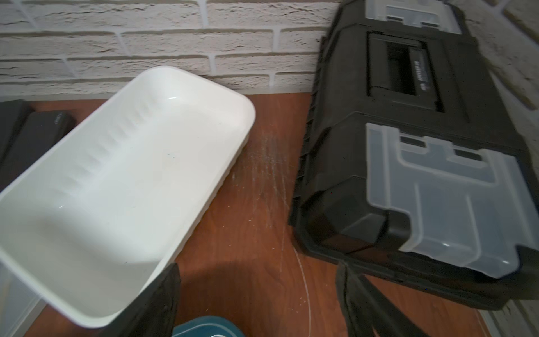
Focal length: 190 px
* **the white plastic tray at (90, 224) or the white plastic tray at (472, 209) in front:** the white plastic tray at (472, 209)
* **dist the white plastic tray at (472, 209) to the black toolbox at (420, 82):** 14.2 centimetres
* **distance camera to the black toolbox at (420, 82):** 21.9 centimetres
